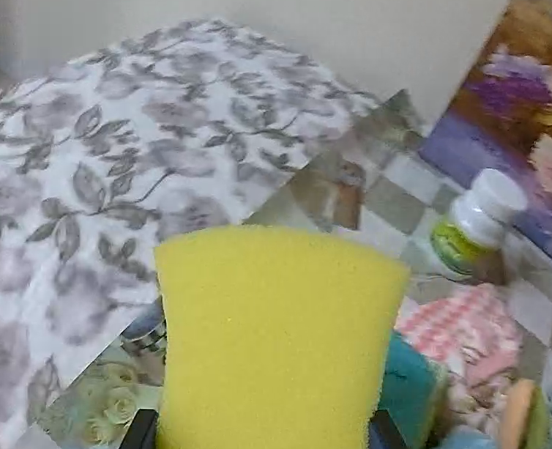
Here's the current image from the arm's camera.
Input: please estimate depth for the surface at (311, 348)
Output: 11.4 centimeters
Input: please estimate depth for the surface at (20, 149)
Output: 37.0 centimeters
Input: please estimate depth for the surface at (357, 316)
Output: 12.1 centimeters
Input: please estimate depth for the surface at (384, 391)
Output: 20.4 centimeters
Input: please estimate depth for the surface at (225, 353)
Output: 11.2 centimeters
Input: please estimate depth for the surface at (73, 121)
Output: 41.2 centimeters
